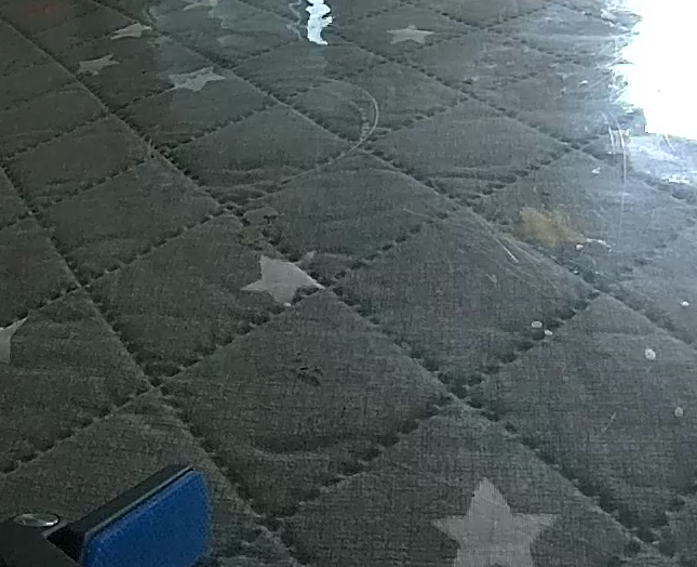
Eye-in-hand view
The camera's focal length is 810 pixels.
Question: Say the depth of the surface at [236, 506]. I need it in centimetres. Roughly is fine.
Answer: 16 centimeters

Question: Range to the surface at [160, 480], in centimetres? Roughly is fine.
Answer: 13 centimeters

Question: Of the two, the surface at [352, 504] and the surface at [593, 41], which one is farther back?
Answer: the surface at [593, 41]

Question: Where along the depth axis is the surface at [384, 286], counting from the camera, in centimetres? Roughly is fine.
Answer: 21 centimeters

Question: What distance is the surface at [461, 236] from the camera at, in centimetres? Roughly is fine.
Answer: 23 centimeters

Question: How much distance separates the camera from the surface at [277, 249], in centimetres? Roughly is fine.
Answer: 23 centimeters

